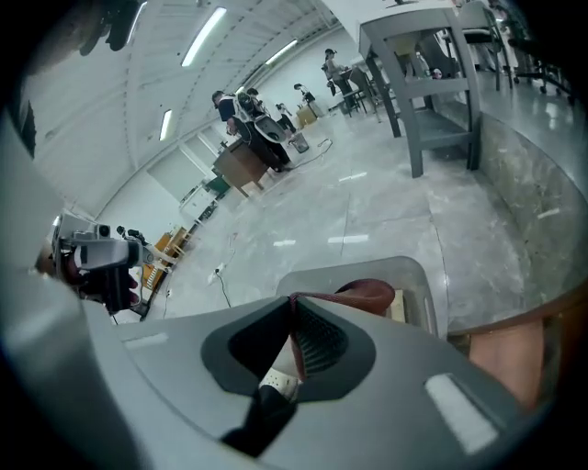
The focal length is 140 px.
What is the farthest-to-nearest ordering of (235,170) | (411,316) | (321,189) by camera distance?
(235,170) → (321,189) → (411,316)

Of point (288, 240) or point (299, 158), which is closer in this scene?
point (288, 240)

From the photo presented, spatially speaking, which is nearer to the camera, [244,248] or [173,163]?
[244,248]

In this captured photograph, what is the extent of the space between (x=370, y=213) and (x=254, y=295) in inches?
30.77

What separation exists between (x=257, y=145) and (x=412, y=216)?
192.8 cm

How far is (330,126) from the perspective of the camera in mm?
2338

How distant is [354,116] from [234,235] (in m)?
2.84

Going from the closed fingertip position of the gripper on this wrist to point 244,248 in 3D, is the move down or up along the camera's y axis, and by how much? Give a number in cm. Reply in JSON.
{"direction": "down", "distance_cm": 12.2}

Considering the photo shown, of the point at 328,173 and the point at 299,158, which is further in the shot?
the point at 299,158

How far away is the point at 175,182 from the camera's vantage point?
3621 millimetres

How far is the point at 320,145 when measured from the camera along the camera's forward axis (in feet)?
5.97

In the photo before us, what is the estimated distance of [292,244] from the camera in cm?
83.6

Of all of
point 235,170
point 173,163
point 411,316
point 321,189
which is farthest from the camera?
point 173,163

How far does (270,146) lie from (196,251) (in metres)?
2.18

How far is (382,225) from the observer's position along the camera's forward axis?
561 mm

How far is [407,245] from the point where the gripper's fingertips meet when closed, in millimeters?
559

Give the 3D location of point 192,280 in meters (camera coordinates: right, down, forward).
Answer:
(-1.265, 0.659, 1.454)

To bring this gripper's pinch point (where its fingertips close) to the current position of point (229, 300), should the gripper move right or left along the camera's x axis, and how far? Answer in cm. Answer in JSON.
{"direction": "left", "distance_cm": 43.1}

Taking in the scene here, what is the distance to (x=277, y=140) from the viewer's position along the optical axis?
65.24 inches

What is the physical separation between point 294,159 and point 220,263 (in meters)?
1.80

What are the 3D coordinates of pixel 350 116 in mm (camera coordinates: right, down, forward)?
(1065, -2087, 2047)

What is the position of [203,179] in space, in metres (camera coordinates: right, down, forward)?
(-3.266, -1.776, 4.377)

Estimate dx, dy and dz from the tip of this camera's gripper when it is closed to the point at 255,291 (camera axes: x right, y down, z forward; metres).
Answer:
(-0.213, 0.321, 0.652)

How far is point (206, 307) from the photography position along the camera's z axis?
92.6 centimetres

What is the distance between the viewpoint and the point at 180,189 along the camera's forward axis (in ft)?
12.30

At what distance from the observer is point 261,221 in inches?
50.90

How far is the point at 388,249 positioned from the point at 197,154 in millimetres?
5950
